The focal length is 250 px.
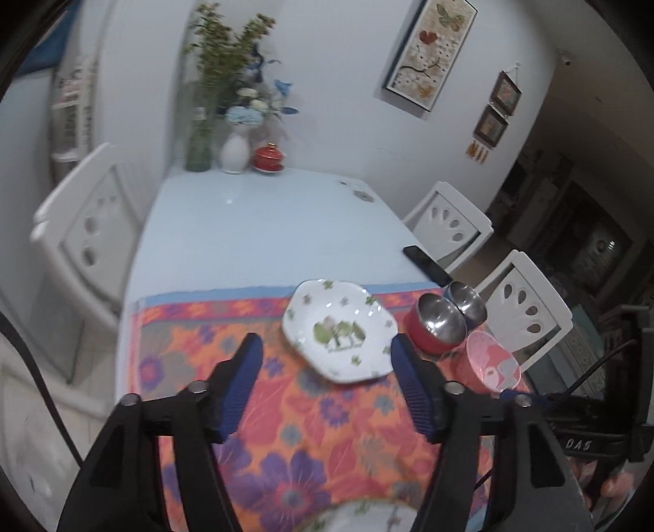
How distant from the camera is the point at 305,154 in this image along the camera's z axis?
881 mm

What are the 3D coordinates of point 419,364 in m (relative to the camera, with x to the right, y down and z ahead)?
(0.039, 0.037, 0.093)

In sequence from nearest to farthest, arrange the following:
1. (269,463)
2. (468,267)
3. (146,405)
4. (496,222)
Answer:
(146,405), (269,463), (468,267), (496,222)

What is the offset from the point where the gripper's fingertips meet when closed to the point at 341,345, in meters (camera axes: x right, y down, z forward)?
(0.027, 0.076, 0.247)

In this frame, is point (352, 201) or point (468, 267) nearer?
point (352, 201)

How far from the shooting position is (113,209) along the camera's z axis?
40.3cm

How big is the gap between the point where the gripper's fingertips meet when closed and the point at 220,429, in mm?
77

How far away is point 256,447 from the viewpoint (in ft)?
0.76

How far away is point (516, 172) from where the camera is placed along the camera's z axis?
10.863 ft

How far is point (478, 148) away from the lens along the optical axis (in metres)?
1.09

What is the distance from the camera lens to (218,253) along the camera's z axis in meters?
0.45

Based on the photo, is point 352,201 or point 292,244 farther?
point 352,201

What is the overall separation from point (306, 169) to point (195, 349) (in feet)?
2.69

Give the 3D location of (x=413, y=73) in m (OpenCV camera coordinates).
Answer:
(0.344, -0.777, 0.699)

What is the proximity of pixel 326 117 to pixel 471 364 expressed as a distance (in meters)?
0.88

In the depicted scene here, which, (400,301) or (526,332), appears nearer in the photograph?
(400,301)

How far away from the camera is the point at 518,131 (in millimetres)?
1048

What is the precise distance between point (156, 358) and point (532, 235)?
5.80 meters

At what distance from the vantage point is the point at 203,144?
0.63 metres

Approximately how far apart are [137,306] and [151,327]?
0.168 ft

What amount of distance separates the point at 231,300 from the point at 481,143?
1.45 m

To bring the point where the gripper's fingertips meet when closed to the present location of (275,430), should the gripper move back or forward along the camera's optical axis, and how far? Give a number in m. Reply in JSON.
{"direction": "forward", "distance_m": 0.125}

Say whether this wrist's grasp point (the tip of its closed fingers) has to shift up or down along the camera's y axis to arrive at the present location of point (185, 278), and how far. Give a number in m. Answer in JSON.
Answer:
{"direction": "up", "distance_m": 0.027}

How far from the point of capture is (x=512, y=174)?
335.7 cm

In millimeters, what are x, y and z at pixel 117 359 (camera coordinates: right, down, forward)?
(-281, 118, 241)

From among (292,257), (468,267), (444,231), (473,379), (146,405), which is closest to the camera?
(146,405)

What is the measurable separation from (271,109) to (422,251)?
26.20 inches
